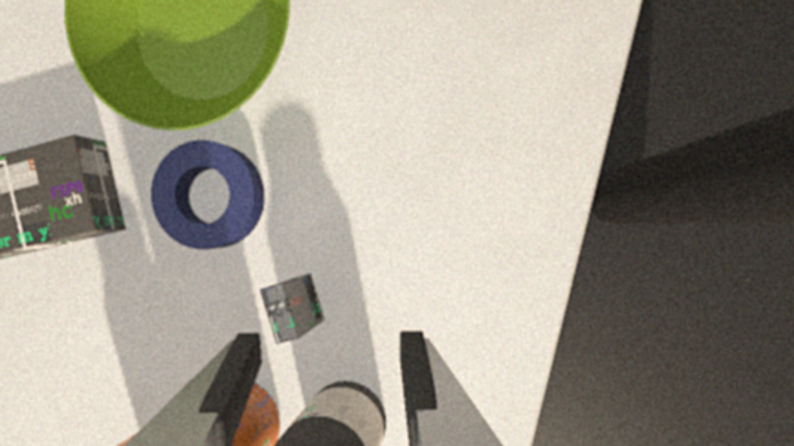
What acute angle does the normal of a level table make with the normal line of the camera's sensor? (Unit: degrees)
6°.
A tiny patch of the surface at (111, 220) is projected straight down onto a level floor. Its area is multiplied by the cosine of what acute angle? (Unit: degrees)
90°.
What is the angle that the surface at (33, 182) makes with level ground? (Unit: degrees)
0°.
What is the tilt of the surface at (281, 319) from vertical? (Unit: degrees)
90°.
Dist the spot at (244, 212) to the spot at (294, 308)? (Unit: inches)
2.7 inches.
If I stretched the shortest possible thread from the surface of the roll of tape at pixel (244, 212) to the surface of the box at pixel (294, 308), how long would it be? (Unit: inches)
1.4 inches.
